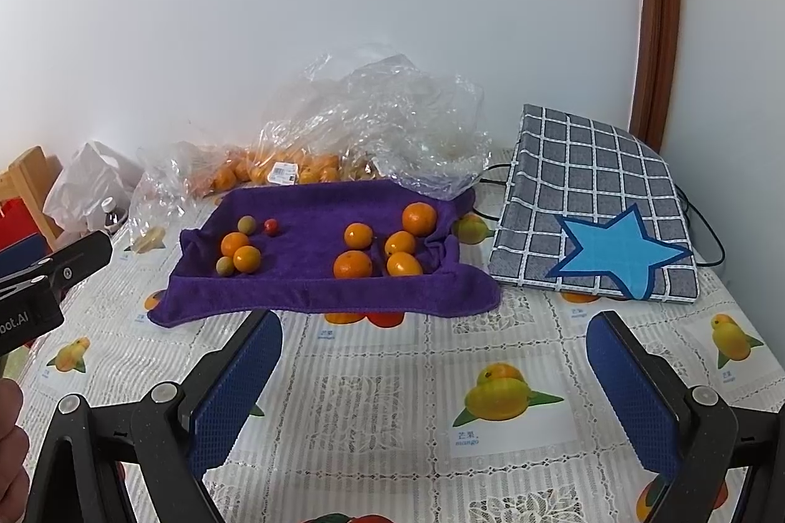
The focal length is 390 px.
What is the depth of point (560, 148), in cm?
53.1
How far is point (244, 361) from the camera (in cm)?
8.5
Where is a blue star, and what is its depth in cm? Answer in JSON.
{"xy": [615, 249], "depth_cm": 39.7}
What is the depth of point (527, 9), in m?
0.568
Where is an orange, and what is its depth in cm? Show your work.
Pixel: (352, 263)
Edges: (333, 264), (371, 264)
Span in the image = 371 - 333 = 38 px
Real span ≈ 4.1 cm
Distance from the camera = focal length * real span / span in the image = 390 * 4.1 / 38 = 42.1 cm
